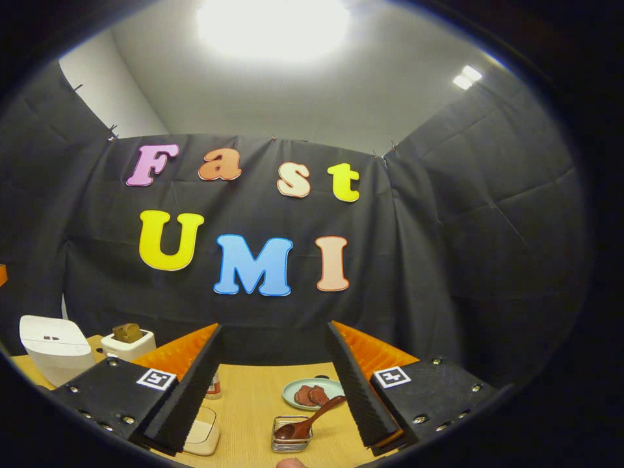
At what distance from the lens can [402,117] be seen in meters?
2.17

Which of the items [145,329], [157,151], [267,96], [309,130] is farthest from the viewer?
[309,130]

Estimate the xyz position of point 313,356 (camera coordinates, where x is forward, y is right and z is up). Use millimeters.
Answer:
(835, 36, -653)

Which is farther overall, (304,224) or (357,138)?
(357,138)

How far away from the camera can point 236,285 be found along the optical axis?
2.809 ft

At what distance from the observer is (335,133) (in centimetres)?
263.2

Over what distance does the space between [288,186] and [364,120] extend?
205.7 centimetres

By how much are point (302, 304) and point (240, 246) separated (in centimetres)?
41.9

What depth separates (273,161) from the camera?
3.780 ft

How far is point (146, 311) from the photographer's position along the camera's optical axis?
0.68 meters

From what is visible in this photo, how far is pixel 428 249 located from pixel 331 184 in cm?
67.6

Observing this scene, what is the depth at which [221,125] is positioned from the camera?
2316mm

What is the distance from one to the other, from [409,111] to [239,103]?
215.9cm

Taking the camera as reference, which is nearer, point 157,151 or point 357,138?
point 157,151

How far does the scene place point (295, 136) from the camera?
2.70 m

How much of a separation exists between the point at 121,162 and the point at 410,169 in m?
1.79

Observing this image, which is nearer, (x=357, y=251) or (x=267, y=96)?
(x=357, y=251)

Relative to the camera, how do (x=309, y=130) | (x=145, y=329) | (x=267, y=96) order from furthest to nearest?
(x=309, y=130), (x=267, y=96), (x=145, y=329)

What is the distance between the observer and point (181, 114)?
1.93 metres

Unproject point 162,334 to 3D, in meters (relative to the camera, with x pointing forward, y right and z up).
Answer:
(0.677, -0.665, -0.540)

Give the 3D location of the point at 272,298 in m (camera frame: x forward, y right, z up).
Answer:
(0.884, -0.171, -0.326)

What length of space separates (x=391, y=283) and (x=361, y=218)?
43.0 cm

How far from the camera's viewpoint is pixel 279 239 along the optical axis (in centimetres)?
98.1
